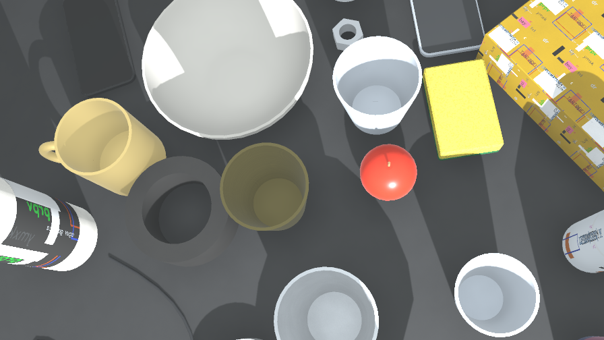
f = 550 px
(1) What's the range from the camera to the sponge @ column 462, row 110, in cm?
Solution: 59.2 cm
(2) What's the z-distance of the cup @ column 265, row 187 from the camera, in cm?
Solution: 62.0 cm
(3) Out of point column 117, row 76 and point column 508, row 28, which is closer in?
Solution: Point column 508, row 28
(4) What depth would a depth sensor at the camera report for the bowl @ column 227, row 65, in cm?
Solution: 66.5 cm
